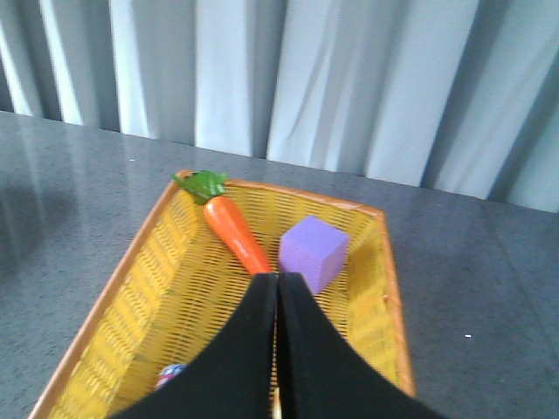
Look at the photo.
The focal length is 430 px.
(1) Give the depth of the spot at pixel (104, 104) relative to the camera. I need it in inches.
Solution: Looks like 30.7 in.
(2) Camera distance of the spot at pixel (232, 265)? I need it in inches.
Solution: Looks like 21.4 in.
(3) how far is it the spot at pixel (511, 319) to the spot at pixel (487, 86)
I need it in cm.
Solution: Estimated: 34.4 cm.
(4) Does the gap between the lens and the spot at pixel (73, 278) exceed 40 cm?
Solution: yes
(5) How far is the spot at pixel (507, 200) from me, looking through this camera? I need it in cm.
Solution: Maybe 80.4 cm.
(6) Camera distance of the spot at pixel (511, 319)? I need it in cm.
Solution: It's about 55.4 cm away.
